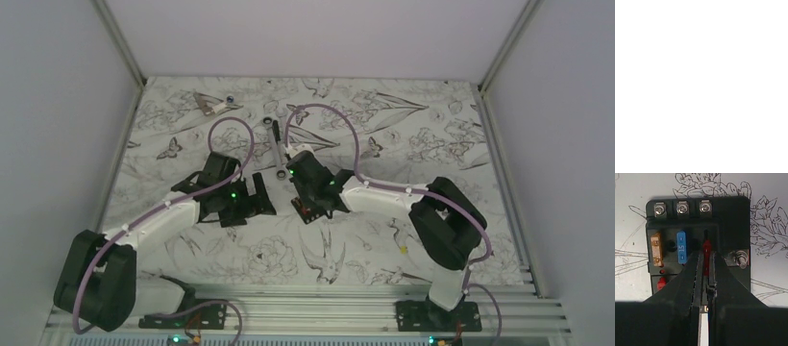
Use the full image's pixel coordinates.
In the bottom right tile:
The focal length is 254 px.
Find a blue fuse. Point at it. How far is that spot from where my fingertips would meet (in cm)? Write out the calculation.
Where the fingertips would meet: at (699, 258), depth ≈ 14.9 cm
Blue fuse: at (682, 247), depth ≈ 15.8 cm
Ahead = object depth − fingertip depth = 15.8 − 14.9 = 0.9 cm
Right of the fingertips ≈ -1.1 cm
Down from the fingertips ≈ -0.5 cm
Straight-line distance = √(ahead² + right² + down²) = √(0.9² + (-1.1)² + (-0.5)²) = 1.5 cm
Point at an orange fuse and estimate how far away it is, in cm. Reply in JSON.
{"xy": [656, 250], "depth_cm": 16.2}
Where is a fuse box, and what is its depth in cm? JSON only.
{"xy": [729, 217], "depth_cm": 17.1}
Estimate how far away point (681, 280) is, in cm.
9.7
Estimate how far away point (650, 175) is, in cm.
17.0
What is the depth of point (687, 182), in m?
0.172
